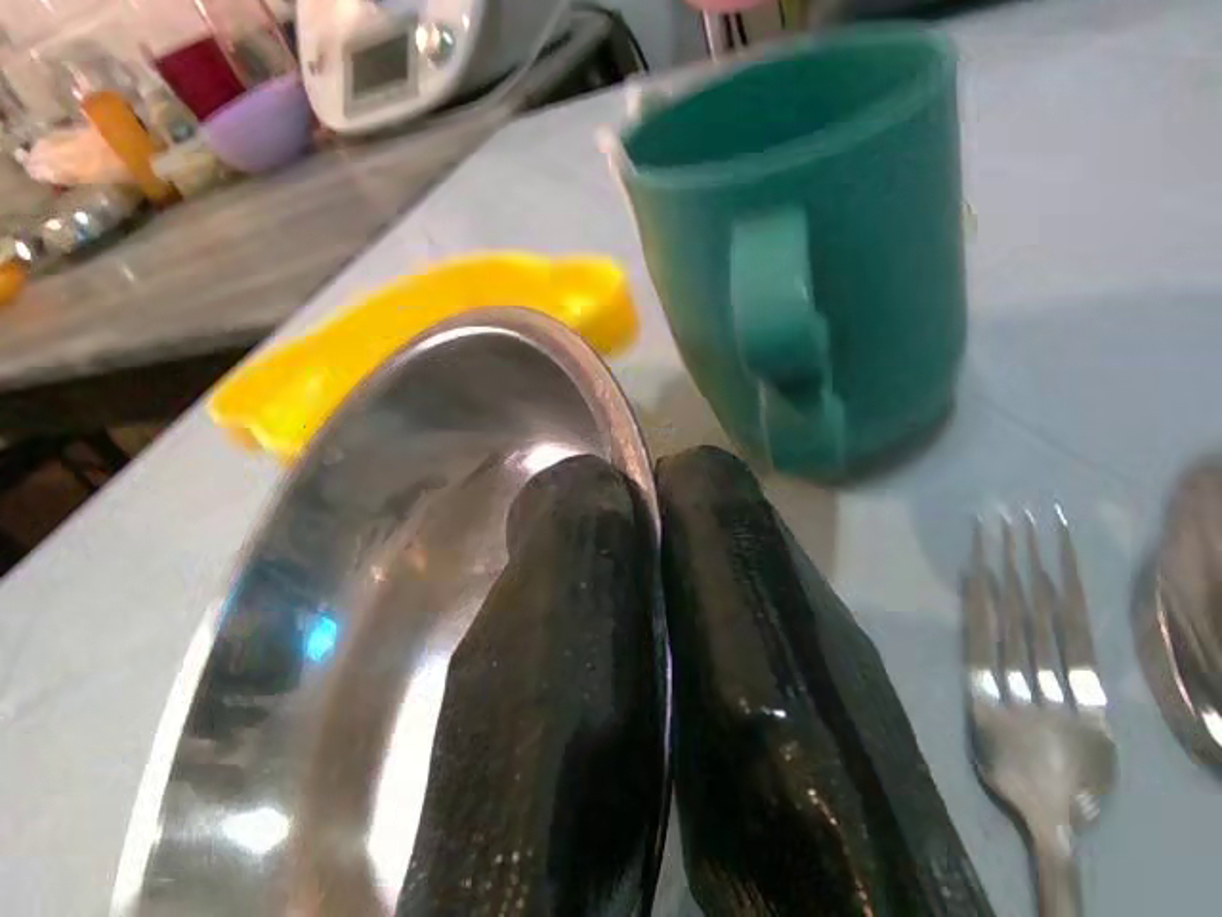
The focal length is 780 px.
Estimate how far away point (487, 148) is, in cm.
67.0
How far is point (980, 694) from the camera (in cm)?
14.4
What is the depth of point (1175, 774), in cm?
12.8
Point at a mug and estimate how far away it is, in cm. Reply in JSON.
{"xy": [821, 251], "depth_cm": 14.6}
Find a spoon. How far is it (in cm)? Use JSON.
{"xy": [1188, 633], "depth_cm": 14.0}
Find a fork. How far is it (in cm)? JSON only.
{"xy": [1041, 709], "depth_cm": 13.8}
